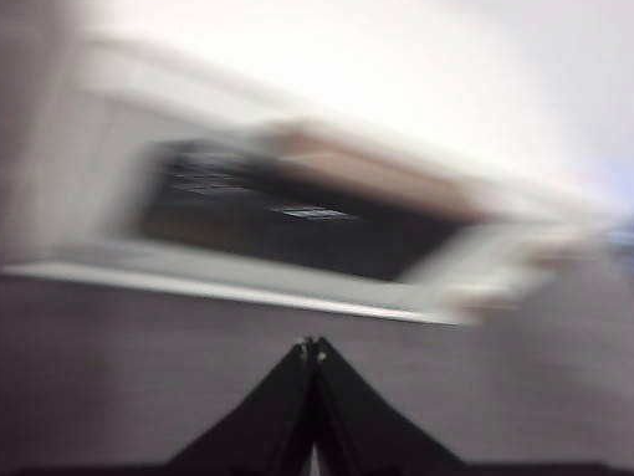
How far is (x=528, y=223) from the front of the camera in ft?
1.247

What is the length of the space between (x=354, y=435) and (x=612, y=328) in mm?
816

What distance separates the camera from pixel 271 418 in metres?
0.092

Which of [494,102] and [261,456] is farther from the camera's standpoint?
[494,102]

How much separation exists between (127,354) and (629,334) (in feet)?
2.399

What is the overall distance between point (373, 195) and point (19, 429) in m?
0.227

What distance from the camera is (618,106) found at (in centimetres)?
109.1

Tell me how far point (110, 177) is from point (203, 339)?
15.9 cm

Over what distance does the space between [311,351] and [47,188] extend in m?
0.194

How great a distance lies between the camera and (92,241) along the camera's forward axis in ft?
1.011

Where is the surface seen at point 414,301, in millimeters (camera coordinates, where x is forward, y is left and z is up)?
(469, -81, -53)

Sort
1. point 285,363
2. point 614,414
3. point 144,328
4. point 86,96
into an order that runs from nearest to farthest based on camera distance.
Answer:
1. point 285,363
2. point 86,96
3. point 144,328
4. point 614,414

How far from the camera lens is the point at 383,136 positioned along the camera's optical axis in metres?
0.277

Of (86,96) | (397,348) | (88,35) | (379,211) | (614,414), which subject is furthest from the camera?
(614,414)

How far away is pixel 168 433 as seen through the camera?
338mm

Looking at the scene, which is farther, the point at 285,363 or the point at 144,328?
the point at 144,328

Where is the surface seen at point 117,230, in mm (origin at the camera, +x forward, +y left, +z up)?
(304, 108, 4)

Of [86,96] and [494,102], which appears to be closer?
[86,96]

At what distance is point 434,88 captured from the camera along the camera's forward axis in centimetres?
36.0

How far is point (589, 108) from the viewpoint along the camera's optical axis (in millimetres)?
1086

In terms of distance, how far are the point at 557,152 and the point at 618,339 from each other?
47.4 cm

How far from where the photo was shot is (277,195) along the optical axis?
1.009 feet

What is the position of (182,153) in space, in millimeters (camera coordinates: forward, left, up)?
(263, 63, 40)
